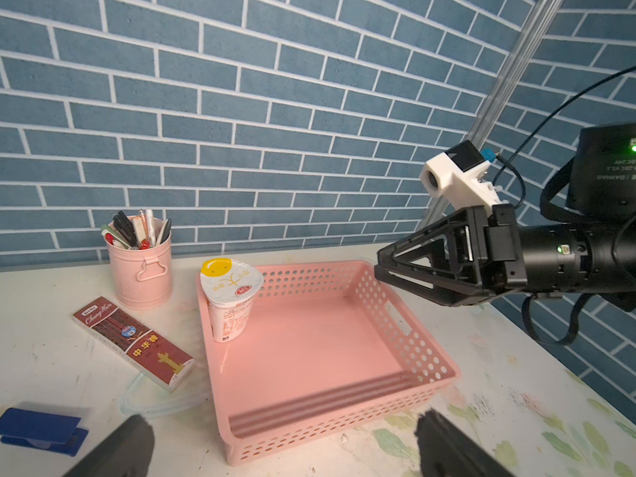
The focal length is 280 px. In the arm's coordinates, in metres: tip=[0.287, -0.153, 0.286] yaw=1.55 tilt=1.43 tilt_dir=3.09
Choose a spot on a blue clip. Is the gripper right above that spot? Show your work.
Blue clip: pixel (38, 426)
Spot straight below the gripper: below the image
Gap right in the image: about -0.206 m
Gap up in the image: about 0.093 m
Image right, in the arm's axes = (cos(yaw), sin(yaw)) = (cos(1.55), sin(1.55)) = (0.021, 1.000)
Image up, in the arm's axes = (-sin(yaw), cos(yaw)) = (-1.000, 0.021)
Move = gap right * image right + gap up * image up = -0.206 * (0.021, 1.000) + 0.093 * (-1.000, 0.021) = (-0.097, -0.204) m
New position = tip + move = (0.287, -0.153) + (-0.097, -0.204) = (0.190, -0.357) m
Distance to move = sqrt((-0.097)^2 + (-0.204)^2) = 0.226 m
Lined up (within 0.02 m)? 0.226 >= 0.02, so no
